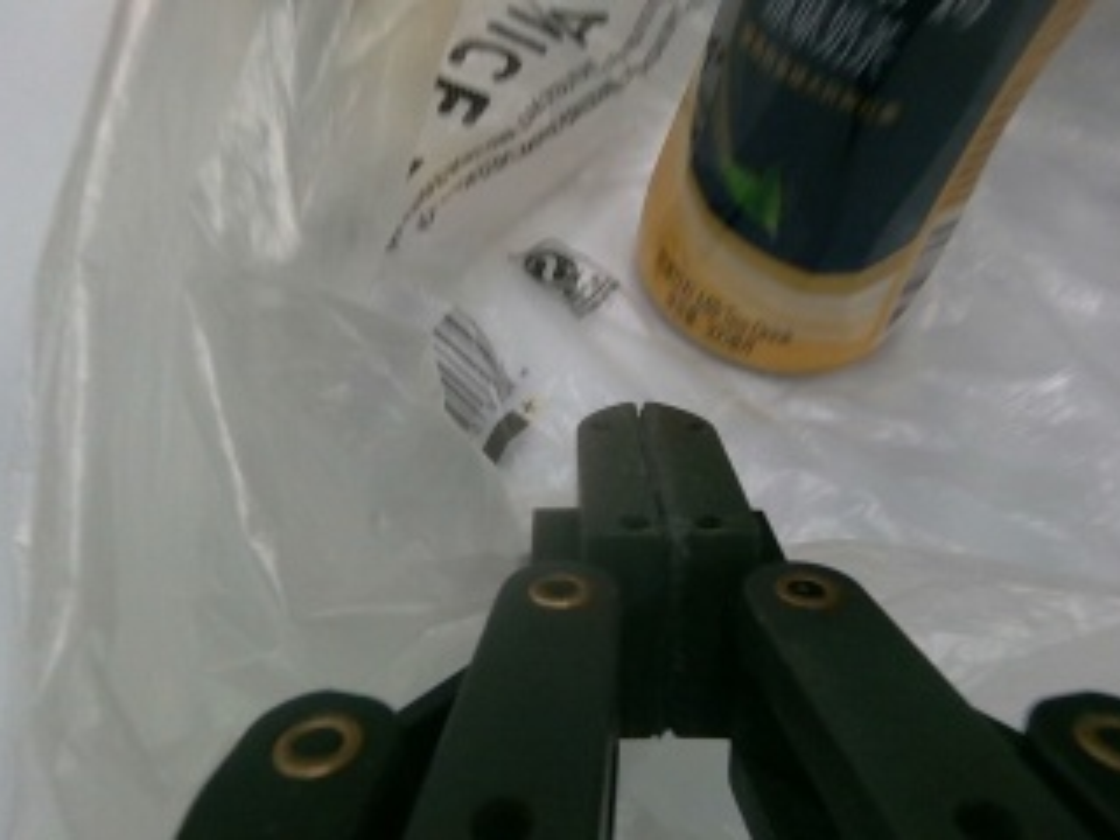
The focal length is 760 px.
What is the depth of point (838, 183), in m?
0.12
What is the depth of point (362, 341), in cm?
15.0
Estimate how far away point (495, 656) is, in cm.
6.3
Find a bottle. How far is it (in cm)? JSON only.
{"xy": [841, 173], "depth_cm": 12.3}
